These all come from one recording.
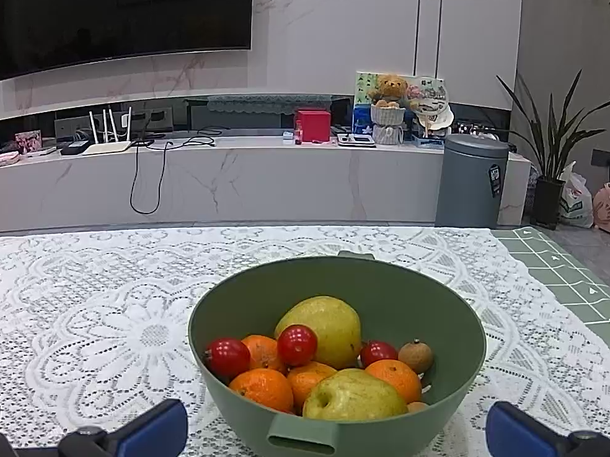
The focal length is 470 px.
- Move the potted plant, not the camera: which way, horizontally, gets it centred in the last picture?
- left
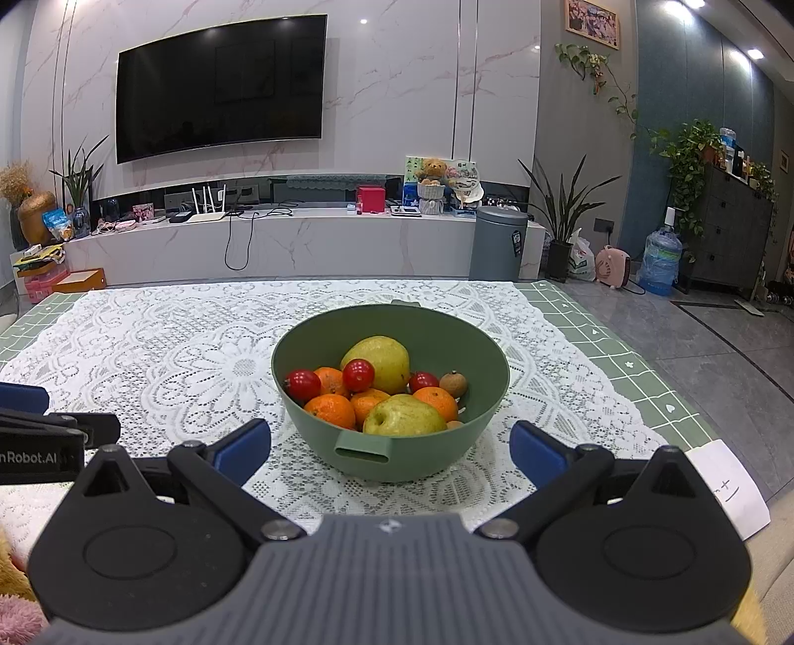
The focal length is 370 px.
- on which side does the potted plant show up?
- right
